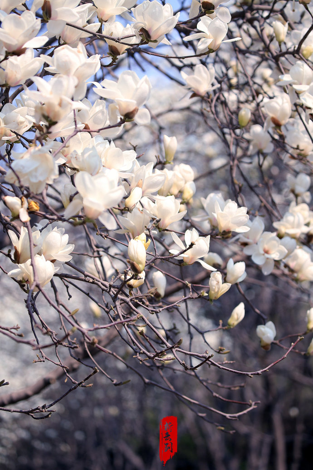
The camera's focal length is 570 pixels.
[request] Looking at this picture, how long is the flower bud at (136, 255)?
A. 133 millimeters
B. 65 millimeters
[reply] B. 65 millimeters
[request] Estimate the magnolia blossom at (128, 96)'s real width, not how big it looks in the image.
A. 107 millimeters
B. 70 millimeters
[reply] A. 107 millimeters
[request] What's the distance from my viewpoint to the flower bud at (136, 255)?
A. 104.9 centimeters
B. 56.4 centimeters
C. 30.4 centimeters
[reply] A. 104.9 centimeters
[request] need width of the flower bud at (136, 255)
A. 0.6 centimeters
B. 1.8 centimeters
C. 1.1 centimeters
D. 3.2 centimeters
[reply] D. 3.2 centimeters
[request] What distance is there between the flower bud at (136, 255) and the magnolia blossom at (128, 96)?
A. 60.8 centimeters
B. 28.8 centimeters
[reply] B. 28.8 centimeters
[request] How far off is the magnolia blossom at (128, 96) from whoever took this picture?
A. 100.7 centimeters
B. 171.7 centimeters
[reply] A. 100.7 centimeters
